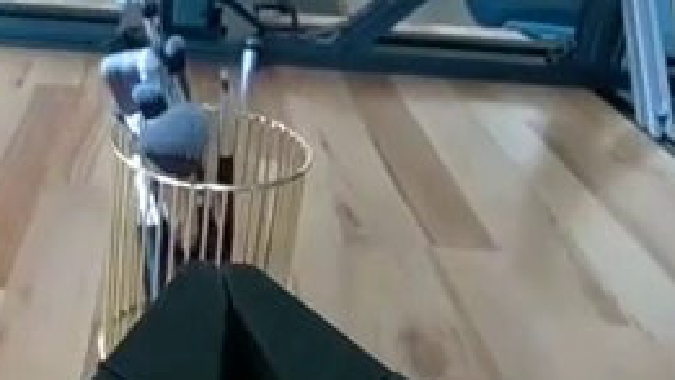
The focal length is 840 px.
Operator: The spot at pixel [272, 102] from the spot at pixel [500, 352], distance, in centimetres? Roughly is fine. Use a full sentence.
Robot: distance from the spot at pixel [272, 102] to the spot at pixel [500, 352] is roughly 32 cm
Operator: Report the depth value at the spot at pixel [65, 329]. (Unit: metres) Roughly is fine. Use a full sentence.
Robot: From the lens, the spot at pixel [65, 329] is about 0.37 m away.
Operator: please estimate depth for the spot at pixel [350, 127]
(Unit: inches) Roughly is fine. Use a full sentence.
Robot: The range from the camera to the spot at pixel [350, 127] is 25 in.
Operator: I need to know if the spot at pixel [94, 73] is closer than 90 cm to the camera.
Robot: yes
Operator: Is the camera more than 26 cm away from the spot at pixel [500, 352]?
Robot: yes
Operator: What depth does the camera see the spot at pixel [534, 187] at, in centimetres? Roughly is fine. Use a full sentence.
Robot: The depth of the spot at pixel [534, 187] is 59 cm.
